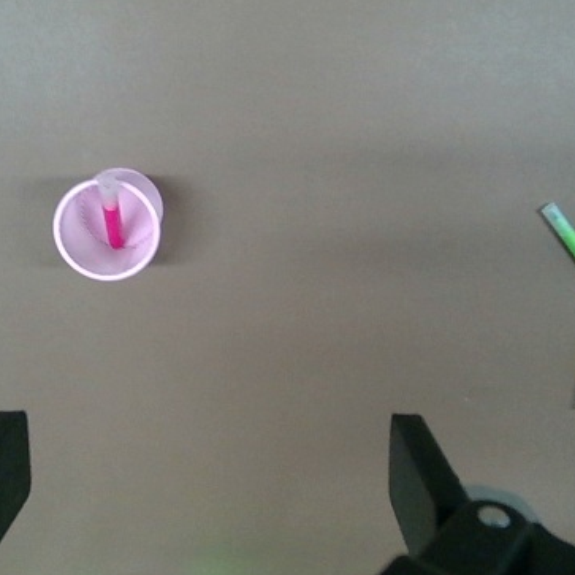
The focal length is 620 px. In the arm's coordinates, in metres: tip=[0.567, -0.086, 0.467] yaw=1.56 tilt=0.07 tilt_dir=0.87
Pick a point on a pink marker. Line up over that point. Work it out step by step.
Pink marker: at (108, 184)
Spot straight below the gripper: (214, 219)
Error right in the picture ≈ -0.086 m
Error up in the picture ≈ 0.046 m
Picture right, in the arm's axes = (cos(yaw), sin(yaw)) = (cos(1.56), sin(1.56)) = (0.011, 1.000)
Picture up, in the arm's axes = (-sin(yaw), cos(yaw)) = (-1.000, 0.011)
Move = error right × picture right + error up × picture up = -0.086 × (0.011, 1.000) + 0.046 × (-1.000, 0.011) = (-0.047, -0.085) m
Target = tip + move = (0.567, -0.086) + (-0.047, -0.085) = (0.520, -0.171) m
Length of the move = √((-0.047)² + (-0.085)²) = 0.097 m
Lined up already (within 0.02 m)? 0.097 ≥ 0.02, so no
